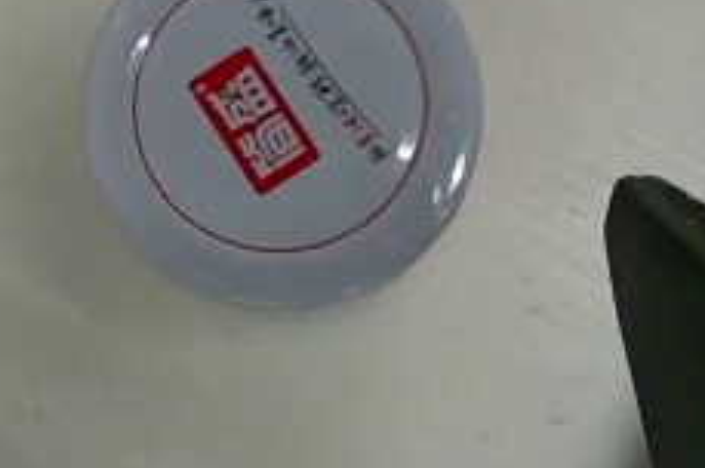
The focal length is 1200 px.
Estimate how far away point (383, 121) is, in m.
0.179
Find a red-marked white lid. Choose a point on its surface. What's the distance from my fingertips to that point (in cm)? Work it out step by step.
Where the fingertips would meet: at (280, 206), depth ≈ 14.9 cm
Red-marked white lid: at (284, 115), depth ≈ 17.9 cm
Ahead = object depth − fingertip depth = 17.9 − 14.9 = 3.0 cm
Right of the fingertips ≈ 0.0 cm
Down from the fingertips ≈ -1.0 cm
Total distance = √(ahead² + right² + down²) = √(3.0² + 0.0² + (-1.0)²) = 3.2 cm
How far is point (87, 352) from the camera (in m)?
0.267
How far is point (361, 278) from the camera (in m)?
0.177
